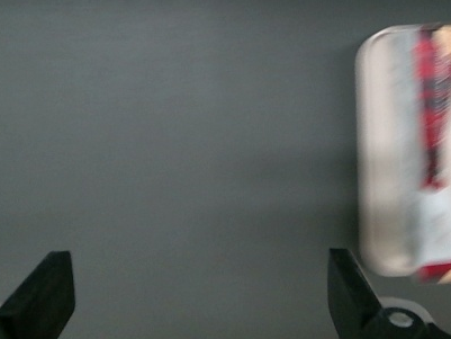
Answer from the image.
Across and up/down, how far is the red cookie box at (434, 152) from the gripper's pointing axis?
Right 22.8 cm and down 3.8 cm
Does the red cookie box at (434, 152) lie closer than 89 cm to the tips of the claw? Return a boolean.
True
